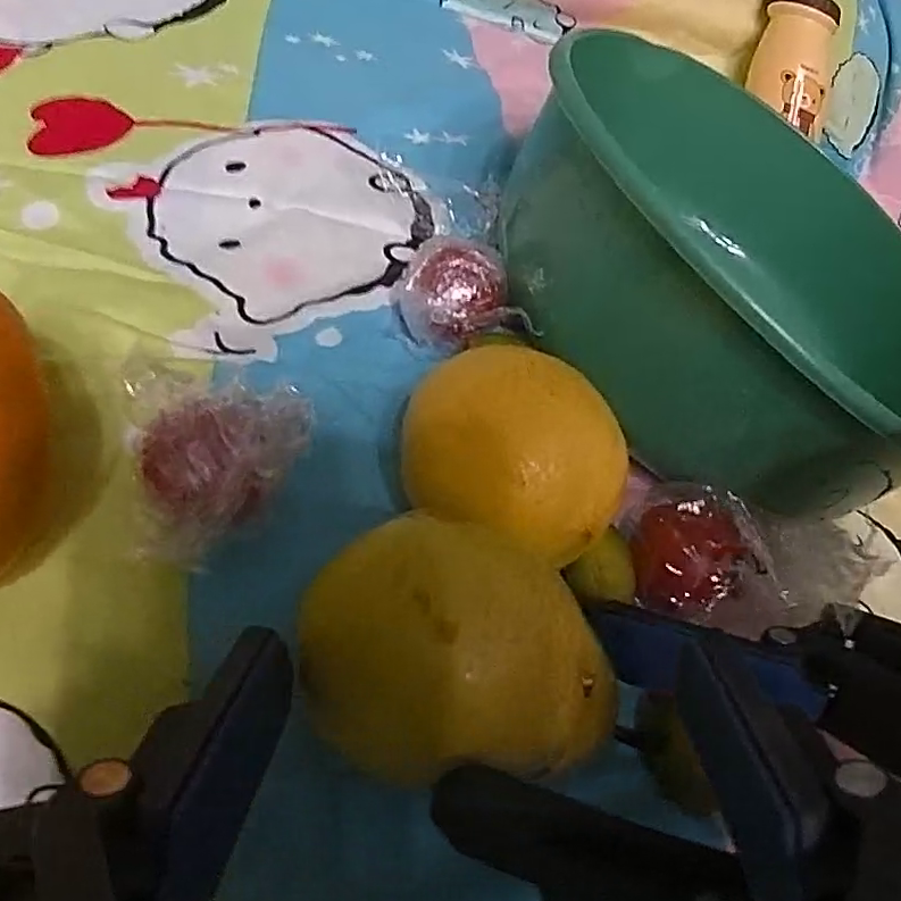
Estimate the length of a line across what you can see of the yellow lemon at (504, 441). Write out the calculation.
Real span ≈ 5.3 cm
Opposite edges: (408, 401), (623, 492)
Apparent span = sqrt((623 - 408)^2 + (492 - 401)^2) = 233 px
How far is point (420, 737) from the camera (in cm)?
10.5
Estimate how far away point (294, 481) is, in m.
0.163
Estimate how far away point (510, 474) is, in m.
0.144
